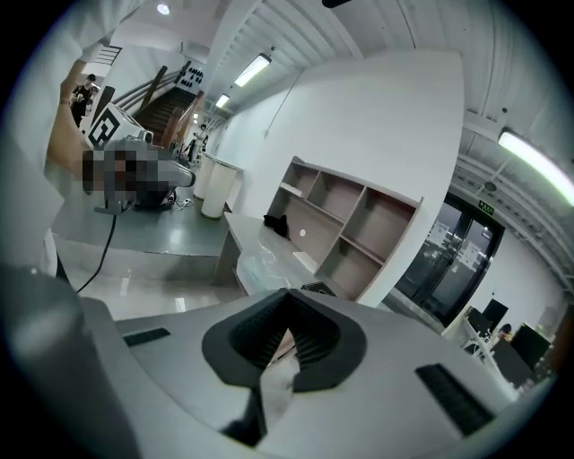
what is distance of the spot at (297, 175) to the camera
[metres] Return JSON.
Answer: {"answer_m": 1.098}
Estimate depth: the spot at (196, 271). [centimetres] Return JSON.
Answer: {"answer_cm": 103.3}
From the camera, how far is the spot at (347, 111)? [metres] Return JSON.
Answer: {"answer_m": 0.866}
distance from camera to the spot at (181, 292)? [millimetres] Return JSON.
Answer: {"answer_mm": 872}
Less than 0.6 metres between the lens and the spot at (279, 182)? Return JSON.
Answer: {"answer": false}
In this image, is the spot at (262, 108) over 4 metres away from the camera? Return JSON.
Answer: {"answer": false}
